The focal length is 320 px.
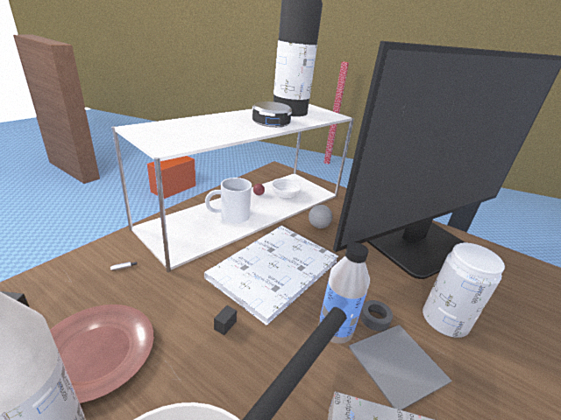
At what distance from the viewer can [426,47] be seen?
1.495 ft

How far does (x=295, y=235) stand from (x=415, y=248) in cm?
27.5

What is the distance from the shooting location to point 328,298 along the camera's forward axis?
1.592 feet

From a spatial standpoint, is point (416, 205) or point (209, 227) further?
point (209, 227)

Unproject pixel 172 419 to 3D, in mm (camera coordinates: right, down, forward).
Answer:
(-109, 211, 326)

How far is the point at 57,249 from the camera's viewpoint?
2006 millimetres

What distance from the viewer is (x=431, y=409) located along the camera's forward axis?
17.14 inches

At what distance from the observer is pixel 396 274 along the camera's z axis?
0.667m

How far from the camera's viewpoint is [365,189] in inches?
21.35

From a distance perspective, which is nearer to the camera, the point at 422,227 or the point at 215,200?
the point at 422,227

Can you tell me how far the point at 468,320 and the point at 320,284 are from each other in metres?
0.247

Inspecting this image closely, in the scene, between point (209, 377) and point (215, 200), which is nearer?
point (209, 377)

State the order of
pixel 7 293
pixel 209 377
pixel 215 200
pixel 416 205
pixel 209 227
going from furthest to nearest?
pixel 215 200
pixel 209 227
pixel 416 205
pixel 7 293
pixel 209 377

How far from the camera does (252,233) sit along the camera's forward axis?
0.739 meters

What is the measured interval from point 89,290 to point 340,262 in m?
0.425

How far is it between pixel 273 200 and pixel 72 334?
0.528 m

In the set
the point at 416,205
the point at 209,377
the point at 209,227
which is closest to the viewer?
the point at 209,377

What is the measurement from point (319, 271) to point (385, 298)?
13.0 centimetres

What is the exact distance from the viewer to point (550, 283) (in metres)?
0.691

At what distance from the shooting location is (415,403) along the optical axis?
1.441 ft

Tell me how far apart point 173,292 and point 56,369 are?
0.281m

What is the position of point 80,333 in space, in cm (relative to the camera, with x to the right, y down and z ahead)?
(-29.3, 18.2, 47.5)

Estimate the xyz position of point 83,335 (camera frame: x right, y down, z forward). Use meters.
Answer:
(-0.287, 0.184, 0.474)
